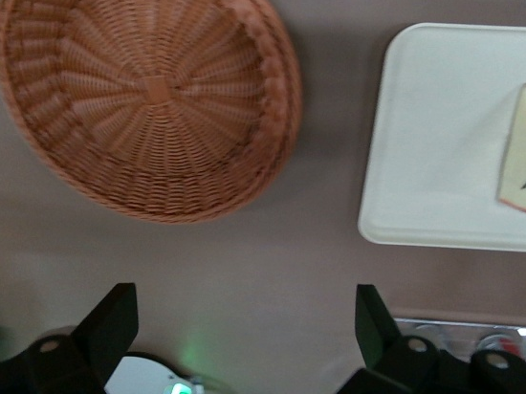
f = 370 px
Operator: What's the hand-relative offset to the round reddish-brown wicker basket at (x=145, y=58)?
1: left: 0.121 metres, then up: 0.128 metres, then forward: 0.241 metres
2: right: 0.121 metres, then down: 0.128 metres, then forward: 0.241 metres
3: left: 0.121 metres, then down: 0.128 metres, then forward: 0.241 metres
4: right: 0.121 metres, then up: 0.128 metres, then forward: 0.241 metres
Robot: 1: left: 0.121 metres, then up: 0.128 metres, then forward: 0.241 metres
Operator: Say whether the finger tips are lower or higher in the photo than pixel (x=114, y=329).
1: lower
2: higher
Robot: 2: higher
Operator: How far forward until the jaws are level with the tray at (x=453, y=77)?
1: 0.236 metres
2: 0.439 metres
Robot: 1: 0.236 metres
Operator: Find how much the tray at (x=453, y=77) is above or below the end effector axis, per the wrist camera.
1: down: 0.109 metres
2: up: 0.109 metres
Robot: 2: up: 0.109 metres
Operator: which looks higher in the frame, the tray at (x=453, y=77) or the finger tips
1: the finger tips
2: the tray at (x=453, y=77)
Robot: 2: the tray at (x=453, y=77)
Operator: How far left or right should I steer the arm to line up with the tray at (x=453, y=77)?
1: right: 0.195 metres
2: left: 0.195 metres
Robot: 1: right: 0.195 metres
